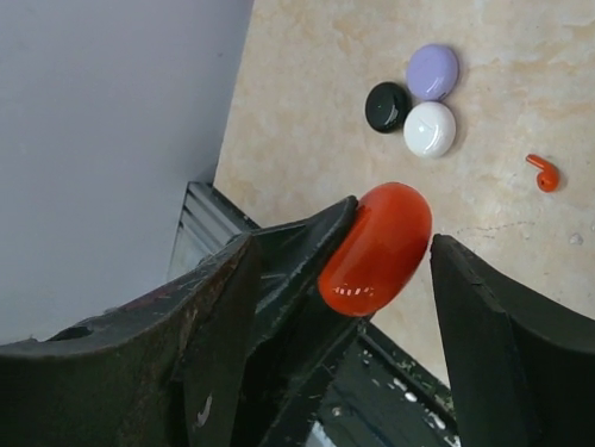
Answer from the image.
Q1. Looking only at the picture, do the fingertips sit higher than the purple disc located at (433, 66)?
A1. no

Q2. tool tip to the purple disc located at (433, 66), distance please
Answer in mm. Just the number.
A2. 278

